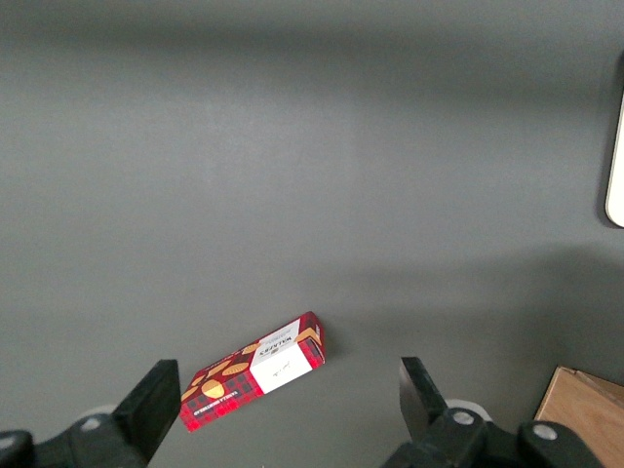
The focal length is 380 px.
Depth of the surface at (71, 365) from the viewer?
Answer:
~59.1cm
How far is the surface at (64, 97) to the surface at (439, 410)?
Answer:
~62.3cm
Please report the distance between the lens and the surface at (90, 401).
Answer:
~61.9cm
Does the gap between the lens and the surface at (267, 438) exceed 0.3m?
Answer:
yes
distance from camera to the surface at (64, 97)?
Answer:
~52.7cm
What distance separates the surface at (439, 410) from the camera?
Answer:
~10.3cm
